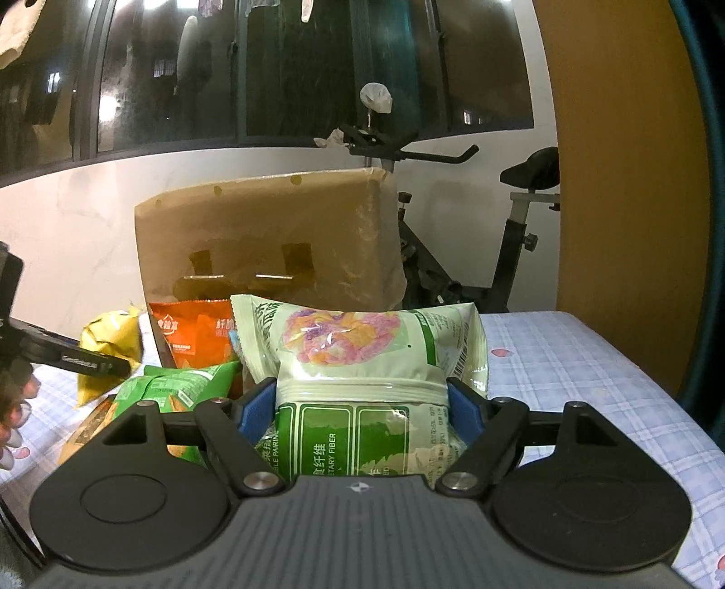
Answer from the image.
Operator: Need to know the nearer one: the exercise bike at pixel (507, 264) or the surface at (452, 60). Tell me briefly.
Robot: The exercise bike at pixel (507, 264) is nearer the lens.
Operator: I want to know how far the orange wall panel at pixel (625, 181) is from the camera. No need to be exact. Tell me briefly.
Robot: 0.43 meters from the camera.
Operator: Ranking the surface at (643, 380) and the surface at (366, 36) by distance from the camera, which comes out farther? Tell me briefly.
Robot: I'd go with the surface at (366, 36).
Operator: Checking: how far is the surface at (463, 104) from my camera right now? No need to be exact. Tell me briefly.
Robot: Close to 1.31 meters.
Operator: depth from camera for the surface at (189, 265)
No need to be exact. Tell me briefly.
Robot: It's roughly 0.33 meters from the lens.
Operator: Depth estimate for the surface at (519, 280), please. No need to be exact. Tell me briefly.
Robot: About 1.15 meters from the camera.
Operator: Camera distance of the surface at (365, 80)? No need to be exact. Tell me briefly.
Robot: 1.67 meters or so.
